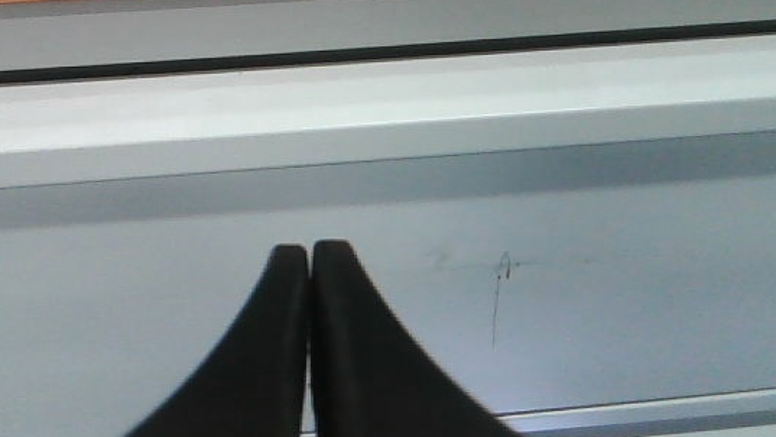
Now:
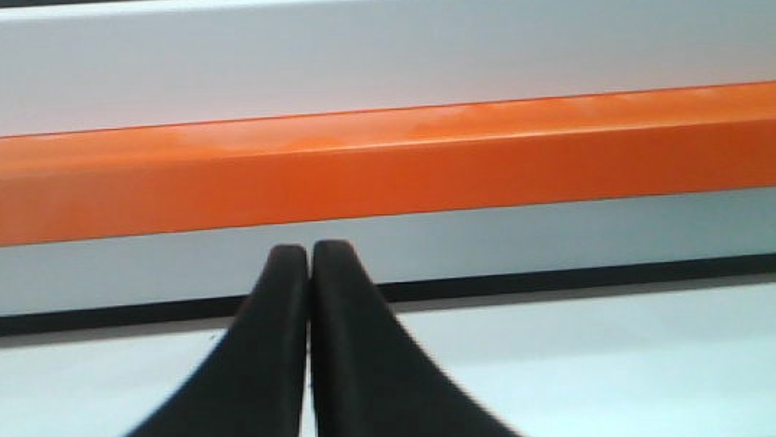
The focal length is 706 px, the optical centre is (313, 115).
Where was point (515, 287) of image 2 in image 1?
[433, 54]
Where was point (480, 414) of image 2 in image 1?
on the gripper
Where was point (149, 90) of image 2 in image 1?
out of view
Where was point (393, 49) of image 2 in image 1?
out of view
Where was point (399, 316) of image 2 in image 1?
[359, 66]
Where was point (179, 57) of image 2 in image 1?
out of view
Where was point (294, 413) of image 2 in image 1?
on the gripper
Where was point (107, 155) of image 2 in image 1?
out of view
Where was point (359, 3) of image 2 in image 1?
out of view
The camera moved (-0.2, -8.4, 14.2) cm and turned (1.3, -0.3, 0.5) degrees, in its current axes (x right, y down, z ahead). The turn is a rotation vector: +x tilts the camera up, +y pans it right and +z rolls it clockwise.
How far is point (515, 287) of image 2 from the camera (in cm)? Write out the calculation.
Match in image 1: (433, 54)
Lens distortion: small
With the camera's turn undone = (433, 54) rotated by (-1.3, 0.3, -0.5) degrees = (436, 69)
Disparity in y = 69 - 287 = -218 px
Pixels from centre = 69 - 115 = -46 px
Depth = (focal length · move down - pixels from centre · move ahead) / disparity = (706 · (-8.4) - (-46) · 14.2) / (-218) = (-5930.4 - (-653.2)) / (-218) = -5277.2 / (-218) = 24.2 cm
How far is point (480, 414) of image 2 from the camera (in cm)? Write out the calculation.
Match in image 1: it moves with the camera, so can't triangulate
Depth by eye ≈ 7.0 cm
